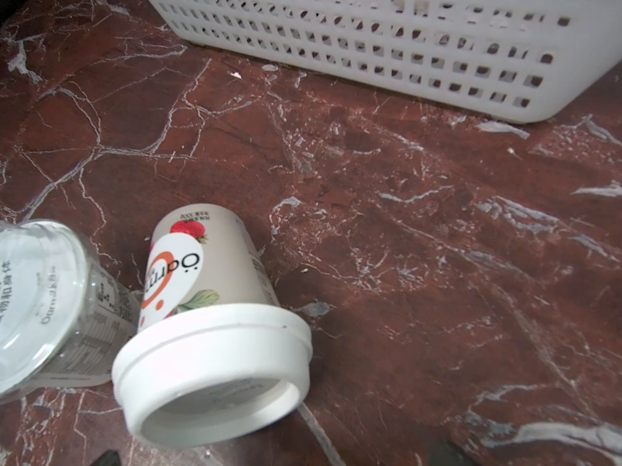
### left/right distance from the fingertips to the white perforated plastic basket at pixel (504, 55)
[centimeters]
9.9 cm to the right

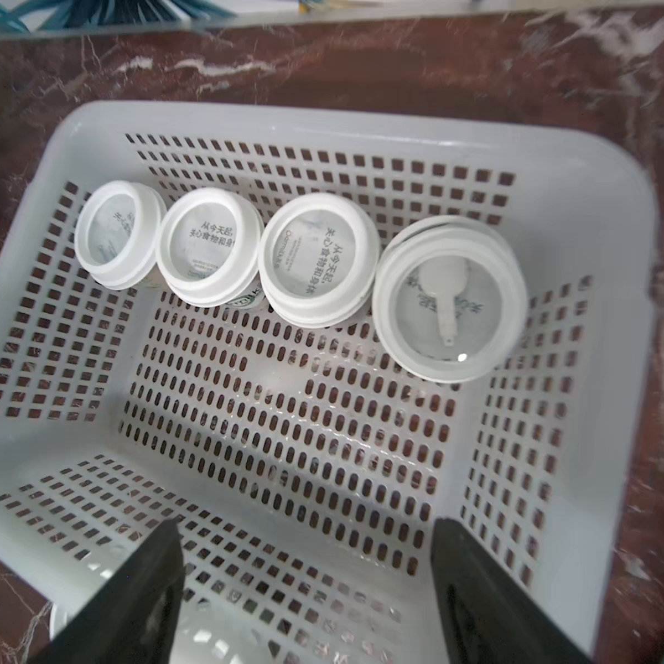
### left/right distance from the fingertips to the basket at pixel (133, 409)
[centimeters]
14.9 cm to the left

